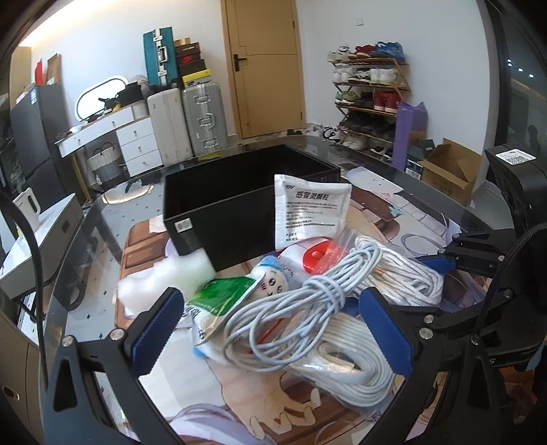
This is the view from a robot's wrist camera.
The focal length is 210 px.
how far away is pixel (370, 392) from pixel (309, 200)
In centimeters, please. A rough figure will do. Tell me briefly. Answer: Looks like 17 centimeters.
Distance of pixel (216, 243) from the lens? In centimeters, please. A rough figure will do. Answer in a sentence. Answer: The depth is 18 centimeters.
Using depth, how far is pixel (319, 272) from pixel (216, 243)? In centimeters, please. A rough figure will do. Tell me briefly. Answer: Just about 9 centimeters.
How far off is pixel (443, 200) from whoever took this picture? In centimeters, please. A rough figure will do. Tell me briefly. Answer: Depth: 28 centimeters.
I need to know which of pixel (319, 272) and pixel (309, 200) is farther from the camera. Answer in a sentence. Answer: Pixel (309, 200) is the more distant one.
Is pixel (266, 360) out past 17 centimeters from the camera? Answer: Nope
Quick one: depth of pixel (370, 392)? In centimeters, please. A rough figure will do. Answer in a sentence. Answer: Its depth is about 9 centimeters.
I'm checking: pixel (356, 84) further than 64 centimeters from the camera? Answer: Yep
